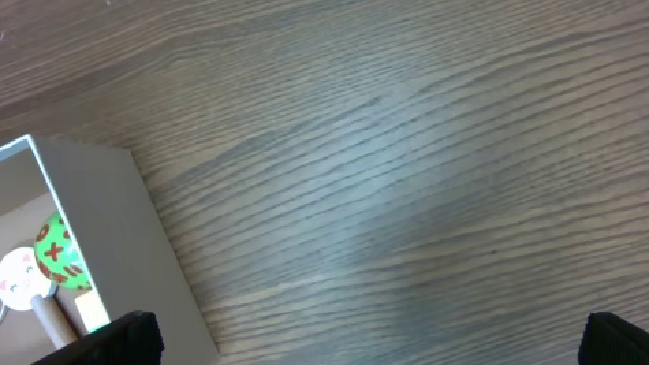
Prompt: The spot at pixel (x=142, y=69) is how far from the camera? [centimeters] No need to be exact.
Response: 38 centimeters

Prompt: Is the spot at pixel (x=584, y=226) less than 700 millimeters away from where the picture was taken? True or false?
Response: true

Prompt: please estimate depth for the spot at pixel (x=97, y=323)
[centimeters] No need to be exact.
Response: 38 centimeters

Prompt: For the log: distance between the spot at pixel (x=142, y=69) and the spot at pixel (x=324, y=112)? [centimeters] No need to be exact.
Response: 16 centimeters

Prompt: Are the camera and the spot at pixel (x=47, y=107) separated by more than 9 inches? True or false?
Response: true

